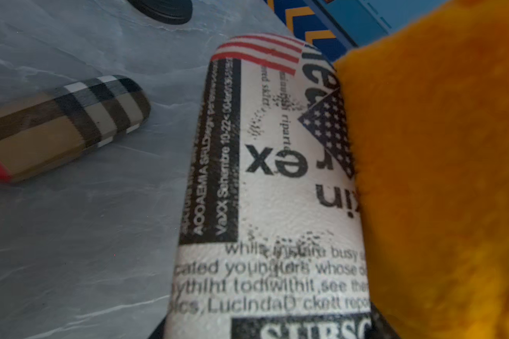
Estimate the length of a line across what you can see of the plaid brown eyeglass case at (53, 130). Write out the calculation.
Physical size ≈ 6.6 cm
Edges: (39, 93), (66, 163)
Apparent size = √((66 - 39)² + (163 - 93)²) = 75 px
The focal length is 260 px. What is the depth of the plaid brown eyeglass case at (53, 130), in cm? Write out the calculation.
Distance = focal length · physical size / apparent size = 260 · 6.6 / 75 = 22.9 cm
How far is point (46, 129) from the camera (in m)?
0.231
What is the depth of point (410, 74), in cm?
8.5
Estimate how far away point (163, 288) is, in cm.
25.1
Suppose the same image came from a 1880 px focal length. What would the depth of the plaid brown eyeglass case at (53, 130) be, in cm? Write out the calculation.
Distance = focal length · physical size / apparent size = 1880 · 6.6 / 75 = 165.4 cm
